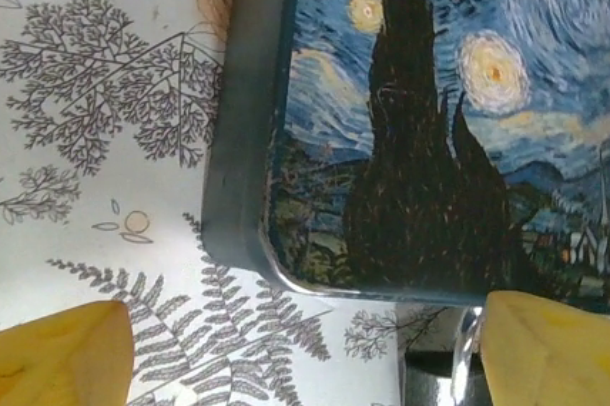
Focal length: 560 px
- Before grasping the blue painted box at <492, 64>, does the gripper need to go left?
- Nope.
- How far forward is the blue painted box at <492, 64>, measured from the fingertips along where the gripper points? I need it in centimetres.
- Along where the gripper points, the separation between its tips and the blue painted box at <492, 64> is 7.3 cm.
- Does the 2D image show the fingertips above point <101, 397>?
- Yep.
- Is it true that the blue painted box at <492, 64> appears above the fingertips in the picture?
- Yep.
